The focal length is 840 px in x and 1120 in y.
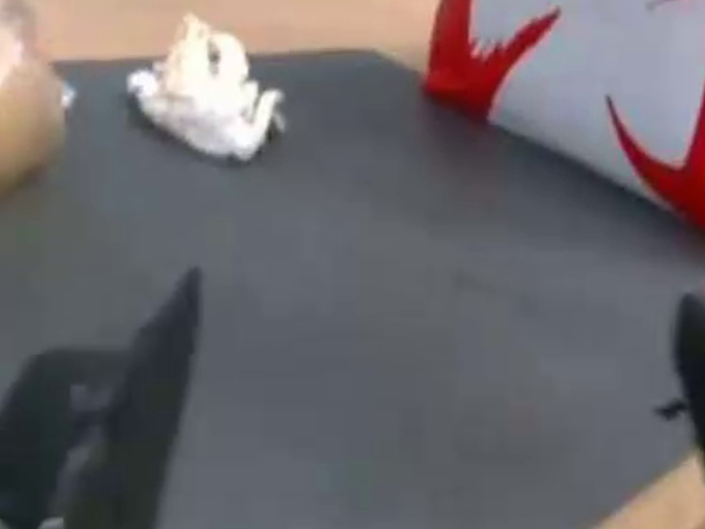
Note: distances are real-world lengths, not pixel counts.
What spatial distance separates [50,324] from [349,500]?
0.117 meters

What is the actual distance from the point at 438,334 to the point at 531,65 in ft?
0.749

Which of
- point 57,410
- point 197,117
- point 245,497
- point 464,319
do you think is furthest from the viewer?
point 197,117

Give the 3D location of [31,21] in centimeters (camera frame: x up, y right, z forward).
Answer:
(7.8, -13.9, 36.8)

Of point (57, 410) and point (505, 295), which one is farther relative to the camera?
point (505, 295)

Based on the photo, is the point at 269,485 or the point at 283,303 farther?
the point at 283,303

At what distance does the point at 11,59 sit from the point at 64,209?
5.0 cm

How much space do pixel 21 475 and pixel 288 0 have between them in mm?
712

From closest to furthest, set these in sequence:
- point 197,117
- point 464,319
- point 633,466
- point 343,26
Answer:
point 633,466 → point 464,319 → point 197,117 → point 343,26

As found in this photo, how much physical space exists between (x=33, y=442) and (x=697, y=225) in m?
0.444

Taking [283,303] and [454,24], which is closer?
[283,303]

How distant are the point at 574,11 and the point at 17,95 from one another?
11.81 inches

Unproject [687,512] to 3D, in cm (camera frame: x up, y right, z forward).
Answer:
(-6.2, 11.2, 27.3)

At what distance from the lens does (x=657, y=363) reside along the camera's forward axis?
344 mm

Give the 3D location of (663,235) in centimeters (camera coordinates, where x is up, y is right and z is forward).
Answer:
(1.2, 17.3, 46.2)

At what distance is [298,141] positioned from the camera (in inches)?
18.76

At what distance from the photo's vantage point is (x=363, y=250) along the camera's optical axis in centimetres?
37.9

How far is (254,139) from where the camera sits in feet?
1.418

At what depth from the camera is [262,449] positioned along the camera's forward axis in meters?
0.257

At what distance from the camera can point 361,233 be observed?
1.286 feet

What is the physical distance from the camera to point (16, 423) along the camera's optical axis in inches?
3.99

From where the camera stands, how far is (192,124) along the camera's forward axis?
42.9 centimetres

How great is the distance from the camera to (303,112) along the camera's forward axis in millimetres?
518
